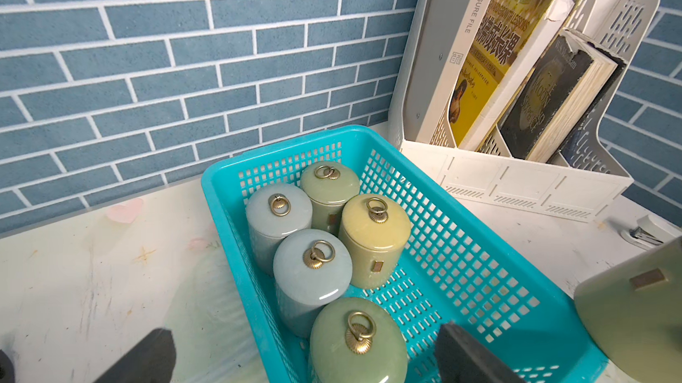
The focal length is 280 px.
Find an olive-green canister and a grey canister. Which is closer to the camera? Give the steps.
Olive-green canister: at (359, 350), depth ≈ 21.8 cm
Grey canister: at (312, 265), depth ≈ 26.9 cm
Depths: 21.8 < 26.9
Closer to the camera: olive-green canister
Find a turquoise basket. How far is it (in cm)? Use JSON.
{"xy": [460, 278], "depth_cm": 32.0}
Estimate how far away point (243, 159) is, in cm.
37.1
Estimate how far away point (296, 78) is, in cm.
50.4
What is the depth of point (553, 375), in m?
0.219
